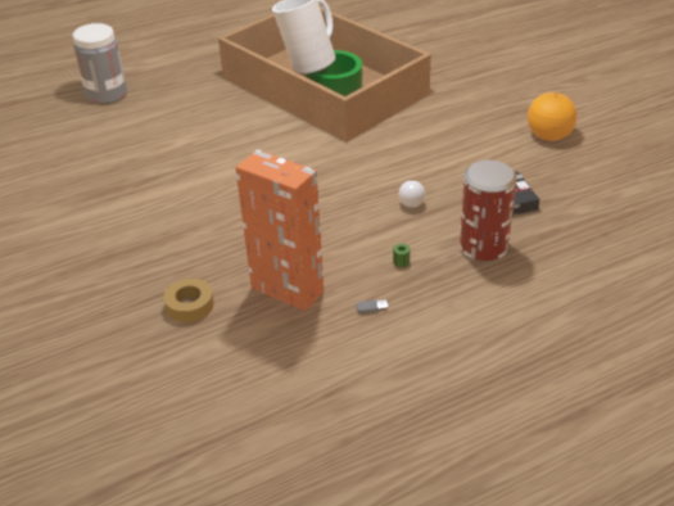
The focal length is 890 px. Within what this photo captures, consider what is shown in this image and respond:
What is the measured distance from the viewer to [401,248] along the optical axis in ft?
3.823

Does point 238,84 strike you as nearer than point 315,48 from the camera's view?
No

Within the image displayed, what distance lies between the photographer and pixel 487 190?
3.577 feet

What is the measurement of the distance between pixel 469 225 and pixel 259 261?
0.271 metres

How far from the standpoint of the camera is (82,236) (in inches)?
48.69

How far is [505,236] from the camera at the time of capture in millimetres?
1147

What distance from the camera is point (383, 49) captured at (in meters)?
1.520

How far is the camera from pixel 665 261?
1156 millimetres

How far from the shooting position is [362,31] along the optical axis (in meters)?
1.535

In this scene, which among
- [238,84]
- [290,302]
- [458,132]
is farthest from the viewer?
[238,84]

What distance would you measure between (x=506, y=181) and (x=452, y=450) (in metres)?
0.349

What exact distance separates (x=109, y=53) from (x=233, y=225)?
0.412 m

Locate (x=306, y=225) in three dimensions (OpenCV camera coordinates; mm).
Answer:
(-36, -32, 1036)

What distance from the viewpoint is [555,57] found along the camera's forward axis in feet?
5.216

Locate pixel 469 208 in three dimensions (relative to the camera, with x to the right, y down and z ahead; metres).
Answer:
(0.168, -0.056, 1.124)

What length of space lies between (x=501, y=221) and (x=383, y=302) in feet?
0.601

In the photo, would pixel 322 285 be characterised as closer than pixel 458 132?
Yes
